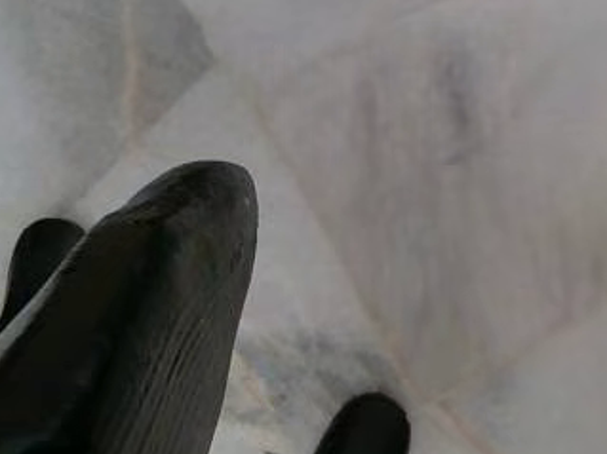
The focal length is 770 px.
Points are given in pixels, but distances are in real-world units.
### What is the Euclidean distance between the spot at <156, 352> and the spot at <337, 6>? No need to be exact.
27 in

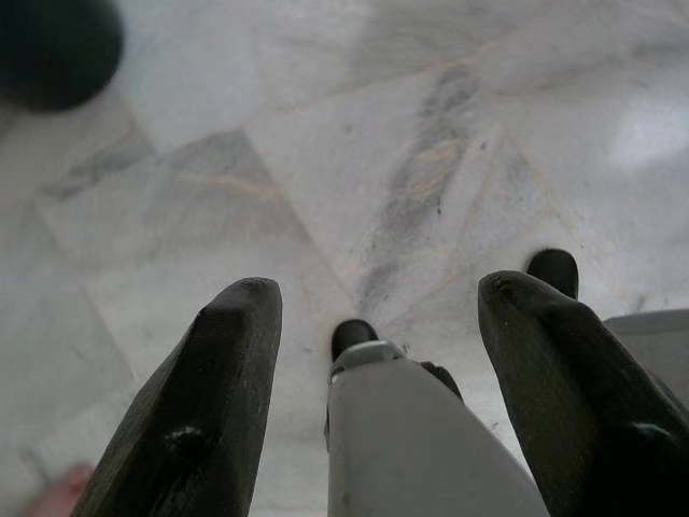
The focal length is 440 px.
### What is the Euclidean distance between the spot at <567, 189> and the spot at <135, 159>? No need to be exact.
25 in

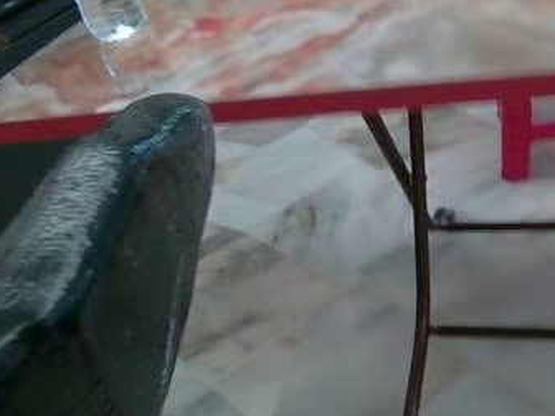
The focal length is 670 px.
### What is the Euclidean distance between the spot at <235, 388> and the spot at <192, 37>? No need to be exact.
32 in

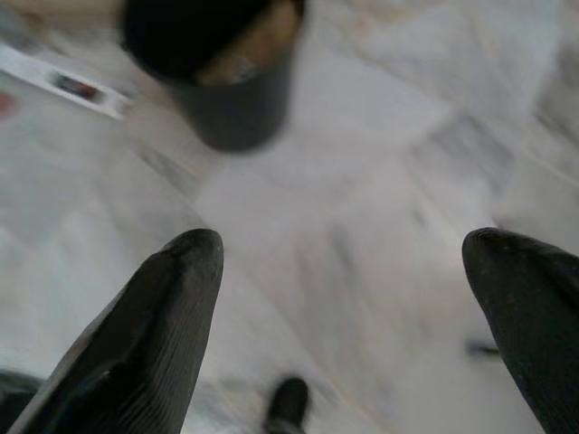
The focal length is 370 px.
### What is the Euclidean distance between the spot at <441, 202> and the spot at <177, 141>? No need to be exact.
23 in

